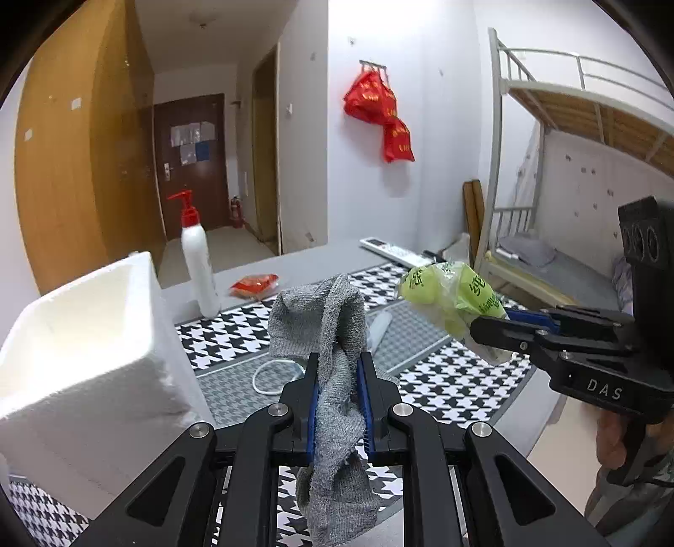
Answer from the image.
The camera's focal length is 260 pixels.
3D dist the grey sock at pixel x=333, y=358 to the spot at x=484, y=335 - 103 mm
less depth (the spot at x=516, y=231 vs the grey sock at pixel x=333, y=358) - The grey sock at pixel x=333, y=358
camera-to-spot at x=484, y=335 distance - 145 mm
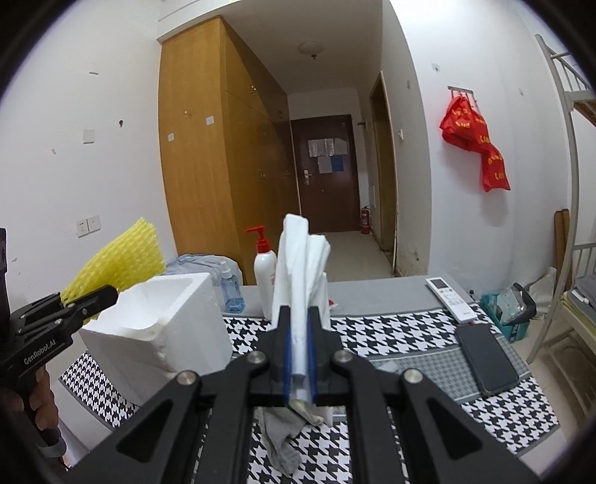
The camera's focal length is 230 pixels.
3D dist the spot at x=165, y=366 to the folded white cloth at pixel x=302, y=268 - 199 mm
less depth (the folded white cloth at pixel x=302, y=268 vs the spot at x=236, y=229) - The folded white cloth at pixel x=302, y=268
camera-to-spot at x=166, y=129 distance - 1344 mm
